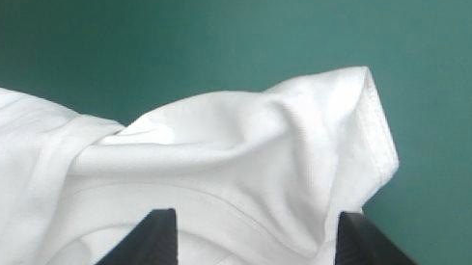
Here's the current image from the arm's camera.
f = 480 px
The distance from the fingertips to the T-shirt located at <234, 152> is 0.09 m.
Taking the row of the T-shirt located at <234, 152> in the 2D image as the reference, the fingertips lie below it.
